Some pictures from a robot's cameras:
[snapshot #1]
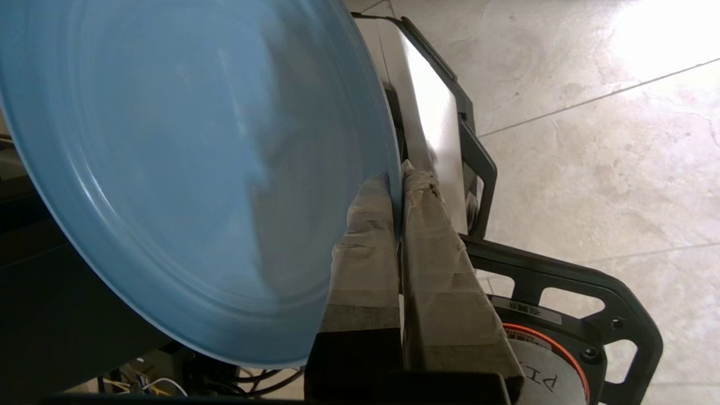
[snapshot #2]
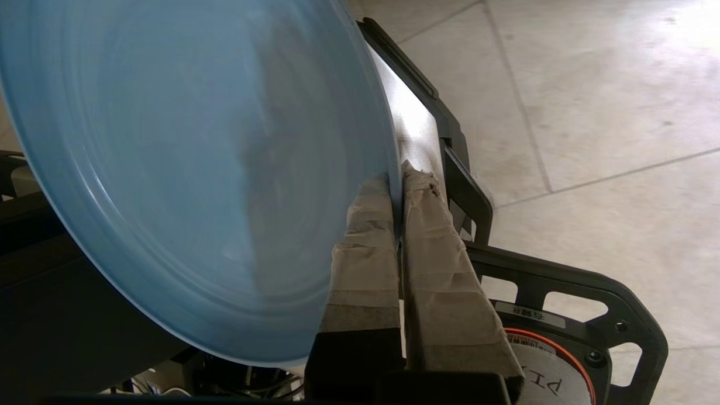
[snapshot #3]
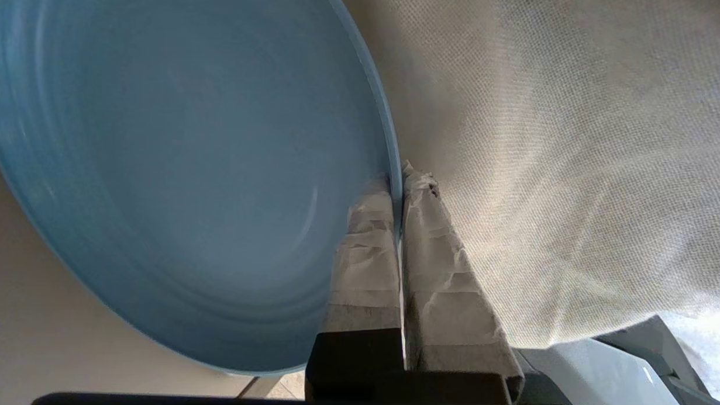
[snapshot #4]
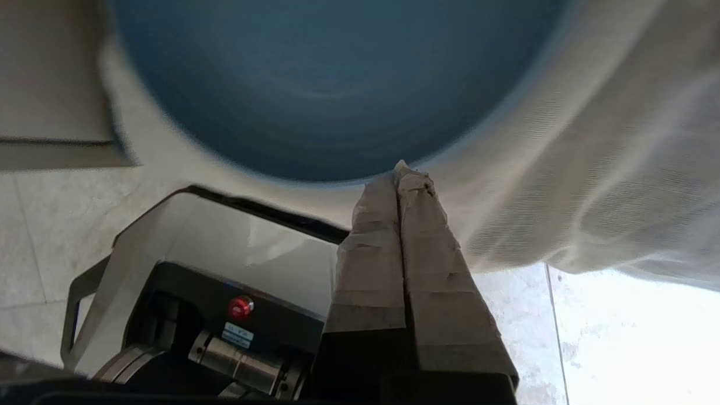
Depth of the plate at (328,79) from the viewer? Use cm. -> The z-distance from the camera to the plate at (328,79) is 17.7 cm.
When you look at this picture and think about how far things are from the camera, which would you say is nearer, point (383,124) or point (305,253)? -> Looking at point (383,124) and point (305,253), what sits nearer the lens is point (383,124).
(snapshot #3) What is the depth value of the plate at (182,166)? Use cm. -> From the lens, the plate at (182,166) is about 19.0 cm away.
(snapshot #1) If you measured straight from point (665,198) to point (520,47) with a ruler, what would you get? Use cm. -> Point (520,47) lies at a distance from point (665,198) of about 41.3 cm.
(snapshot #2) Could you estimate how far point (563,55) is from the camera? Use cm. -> The estimated depth of point (563,55) from the camera is 54.7 cm.
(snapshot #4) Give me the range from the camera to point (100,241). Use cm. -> Point (100,241) lies at roughly 87.6 cm from the camera.
